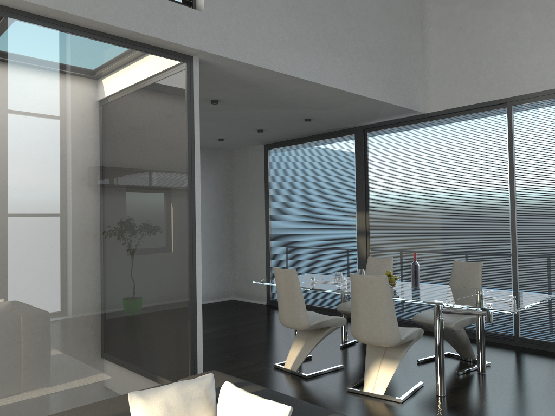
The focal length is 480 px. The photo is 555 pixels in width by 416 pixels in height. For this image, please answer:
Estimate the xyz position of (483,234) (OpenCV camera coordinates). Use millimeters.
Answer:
(2345, 306, 5480)

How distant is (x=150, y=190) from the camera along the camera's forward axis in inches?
138

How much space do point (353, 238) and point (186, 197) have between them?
11.7ft

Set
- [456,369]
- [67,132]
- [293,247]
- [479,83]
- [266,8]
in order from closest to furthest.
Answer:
[67,132] < [266,8] < [456,369] < [479,83] < [293,247]

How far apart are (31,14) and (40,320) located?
6.19ft

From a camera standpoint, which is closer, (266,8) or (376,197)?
(266,8)

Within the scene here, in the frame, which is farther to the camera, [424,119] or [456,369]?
[424,119]

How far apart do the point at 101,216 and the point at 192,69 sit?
1.37 meters

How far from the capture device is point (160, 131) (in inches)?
140

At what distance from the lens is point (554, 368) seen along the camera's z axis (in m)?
4.38

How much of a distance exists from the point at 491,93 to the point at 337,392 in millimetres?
3706

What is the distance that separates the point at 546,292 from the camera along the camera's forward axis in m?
4.98

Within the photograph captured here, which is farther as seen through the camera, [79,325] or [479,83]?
[479,83]

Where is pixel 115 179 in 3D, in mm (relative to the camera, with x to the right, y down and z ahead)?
(-1116, -196, 3316)

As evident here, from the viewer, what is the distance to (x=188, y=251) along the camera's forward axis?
370cm

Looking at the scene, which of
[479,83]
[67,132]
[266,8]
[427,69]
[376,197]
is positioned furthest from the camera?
[376,197]

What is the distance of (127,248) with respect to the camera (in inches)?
132

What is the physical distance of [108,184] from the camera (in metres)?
3.28

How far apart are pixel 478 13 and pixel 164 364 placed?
502cm

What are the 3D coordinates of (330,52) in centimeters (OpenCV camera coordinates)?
(52, -153, 473)

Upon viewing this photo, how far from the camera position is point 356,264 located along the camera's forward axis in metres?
6.74

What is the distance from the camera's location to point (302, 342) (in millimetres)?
4527

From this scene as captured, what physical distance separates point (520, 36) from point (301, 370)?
4192 mm
